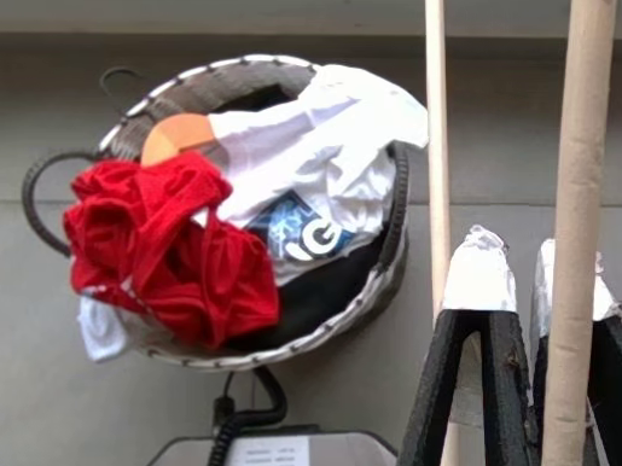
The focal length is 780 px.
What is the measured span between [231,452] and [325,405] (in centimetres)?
26.4

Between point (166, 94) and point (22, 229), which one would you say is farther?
point (22, 229)

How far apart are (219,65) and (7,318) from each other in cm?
58.7

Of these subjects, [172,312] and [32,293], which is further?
[32,293]

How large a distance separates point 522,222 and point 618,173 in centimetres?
16.5

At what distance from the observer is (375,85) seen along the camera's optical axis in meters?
0.871

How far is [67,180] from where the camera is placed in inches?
51.47

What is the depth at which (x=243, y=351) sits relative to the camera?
88.8cm

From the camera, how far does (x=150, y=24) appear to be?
121.2cm

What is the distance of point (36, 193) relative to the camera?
131.6 centimetres

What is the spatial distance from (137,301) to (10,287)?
0.550 metres

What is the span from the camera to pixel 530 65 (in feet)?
3.925

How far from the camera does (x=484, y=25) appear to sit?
1.110 m

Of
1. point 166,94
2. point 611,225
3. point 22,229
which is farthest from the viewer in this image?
point 22,229

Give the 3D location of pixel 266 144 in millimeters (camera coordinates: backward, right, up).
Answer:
(-916, -44, 98)

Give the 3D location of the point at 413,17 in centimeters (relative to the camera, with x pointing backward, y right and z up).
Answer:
(-111.2, 14.7, 29.8)

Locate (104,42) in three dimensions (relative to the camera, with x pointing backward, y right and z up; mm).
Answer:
(-1295, -301, 285)

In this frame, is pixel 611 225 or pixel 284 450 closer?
pixel 284 450

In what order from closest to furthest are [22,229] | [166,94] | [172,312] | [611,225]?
[172,312] < [166,94] < [611,225] < [22,229]

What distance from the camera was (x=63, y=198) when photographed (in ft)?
4.283

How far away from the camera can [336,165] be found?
0.872 m

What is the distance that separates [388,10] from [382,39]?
0.100 m
